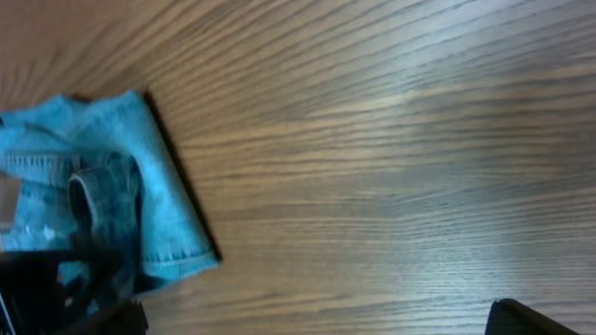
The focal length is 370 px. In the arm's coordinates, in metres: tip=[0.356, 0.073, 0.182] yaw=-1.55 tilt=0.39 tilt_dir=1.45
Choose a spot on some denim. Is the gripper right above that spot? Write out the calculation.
Denim: pixel (104, 197)
Where the gripper would land: (417, 140)
Gap right in the image ≈ -0.252 m
Gap up in the image ≈ -0.061 m
Image right, in the arm's axes = (cos(yaw), sin(yaw)) = (cos(-1.55), sin(-1.55)) = (0.021, -1.000)
Image up, in the arm's axes = (-sin(yaw), cos(yaw)) = (1.000, 0.021)
Move = gap right × image right + gap up × image up = -0.252 × (0.021, -1.000) + (-0.061) × (1.000, 0.021) = (-0.066, 0.251) m
Target = tip + move = (0.356, 0.073) + (-0.066, 0.251) = (0.290, 0.324) m
Distance to move = √((-0.066)² + 0.251²) = 0.260 m
Lined up (within 0.02 m)? 0.260 ≥ 0.02, so no
